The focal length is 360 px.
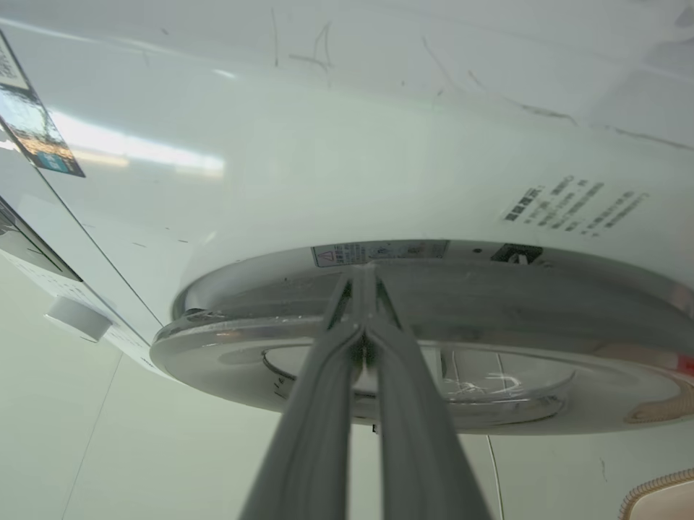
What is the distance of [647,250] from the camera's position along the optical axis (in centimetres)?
16.9

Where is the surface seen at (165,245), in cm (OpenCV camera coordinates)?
(-10.3, -0.8, 20.5)

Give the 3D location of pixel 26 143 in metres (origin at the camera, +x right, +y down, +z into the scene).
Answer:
(-0.135, -0.049, 0.148)

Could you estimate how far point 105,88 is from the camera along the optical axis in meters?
0.122

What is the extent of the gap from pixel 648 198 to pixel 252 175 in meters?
0.167

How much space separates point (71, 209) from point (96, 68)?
0.097 meters

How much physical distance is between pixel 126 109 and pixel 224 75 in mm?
42

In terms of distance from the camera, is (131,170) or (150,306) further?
(150,306)

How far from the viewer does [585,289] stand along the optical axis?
0.171 metres

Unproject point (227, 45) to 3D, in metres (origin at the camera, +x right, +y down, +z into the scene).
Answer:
(-0.037, -0.066, 0.110)

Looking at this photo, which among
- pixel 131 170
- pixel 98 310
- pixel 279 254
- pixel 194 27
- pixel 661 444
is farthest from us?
pixel 661 444

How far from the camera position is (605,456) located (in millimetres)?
644

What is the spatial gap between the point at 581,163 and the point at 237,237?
0.160 metres

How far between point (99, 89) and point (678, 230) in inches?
9.71

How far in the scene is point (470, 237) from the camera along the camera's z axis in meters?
0.173

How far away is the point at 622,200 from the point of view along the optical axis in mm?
145

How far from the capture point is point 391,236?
0.178 m

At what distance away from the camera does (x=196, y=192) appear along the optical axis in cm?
16.2

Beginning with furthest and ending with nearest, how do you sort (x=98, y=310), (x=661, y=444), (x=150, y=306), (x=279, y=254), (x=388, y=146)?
(x=661, y=444) → (x=98, y=310) → (x=150, y=306) → (x=279, y=254) → (x=388, y=146)

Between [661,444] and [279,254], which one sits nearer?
[279,254]

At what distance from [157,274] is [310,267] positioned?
0.108m

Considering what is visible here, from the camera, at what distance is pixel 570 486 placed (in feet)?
2.341
